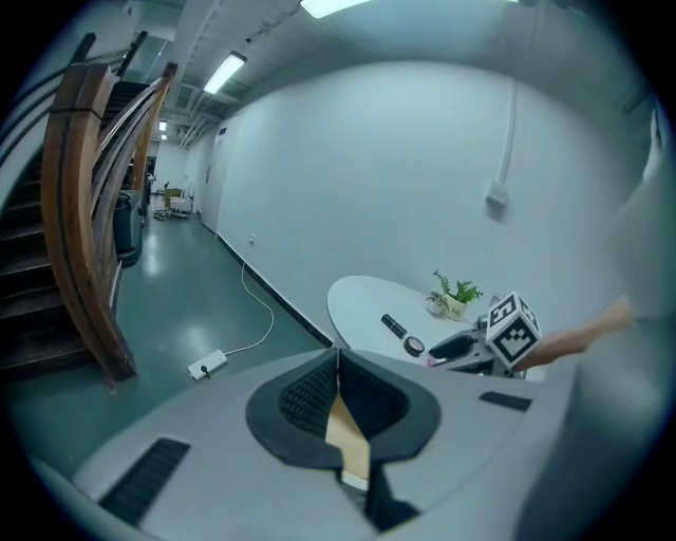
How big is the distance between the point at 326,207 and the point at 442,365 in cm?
102.3

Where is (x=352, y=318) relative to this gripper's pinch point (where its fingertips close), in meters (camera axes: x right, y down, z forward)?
(0.027, 0.066, 0.270)

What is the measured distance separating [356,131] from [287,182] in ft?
2.198

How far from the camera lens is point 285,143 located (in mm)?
1169

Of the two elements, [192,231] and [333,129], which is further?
[192,231]

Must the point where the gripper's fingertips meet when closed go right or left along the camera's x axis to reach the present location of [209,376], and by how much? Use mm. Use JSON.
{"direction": "left", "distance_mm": 723}

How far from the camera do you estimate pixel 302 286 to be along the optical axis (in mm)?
1249

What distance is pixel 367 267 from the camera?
927 millimetres

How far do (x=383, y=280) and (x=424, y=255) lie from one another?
0.259 m

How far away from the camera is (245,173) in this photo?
5.169 ft

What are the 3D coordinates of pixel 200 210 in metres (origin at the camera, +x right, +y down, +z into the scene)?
(-3.271, -1.405, 2.958)

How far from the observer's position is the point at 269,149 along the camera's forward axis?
4.250ft

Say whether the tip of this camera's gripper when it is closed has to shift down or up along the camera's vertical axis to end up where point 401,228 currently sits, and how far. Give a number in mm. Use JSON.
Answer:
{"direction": "up", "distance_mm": 270}

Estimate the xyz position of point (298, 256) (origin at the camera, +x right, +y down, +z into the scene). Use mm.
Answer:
(-312, -107, 1226)

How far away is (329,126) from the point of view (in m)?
0.922

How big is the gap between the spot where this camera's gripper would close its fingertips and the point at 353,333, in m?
0.238

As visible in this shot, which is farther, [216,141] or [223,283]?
[216,141]

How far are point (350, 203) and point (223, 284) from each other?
141.3 cm

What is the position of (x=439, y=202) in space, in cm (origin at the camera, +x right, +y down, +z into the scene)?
(49.7, -33.1, 66.8)

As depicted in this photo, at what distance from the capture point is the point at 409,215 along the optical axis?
759mm

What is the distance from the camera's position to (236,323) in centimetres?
106.1

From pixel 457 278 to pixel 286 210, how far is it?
127.2cm

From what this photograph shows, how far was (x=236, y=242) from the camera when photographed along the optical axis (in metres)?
1.839

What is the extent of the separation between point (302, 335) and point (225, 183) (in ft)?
7.921

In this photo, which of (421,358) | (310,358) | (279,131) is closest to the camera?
(310,358)

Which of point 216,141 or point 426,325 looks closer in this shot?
point 426,325

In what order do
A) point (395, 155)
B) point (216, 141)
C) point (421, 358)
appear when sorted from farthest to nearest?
1. point (216, 141)
2. point (395, 155)
3. point (421, 358)
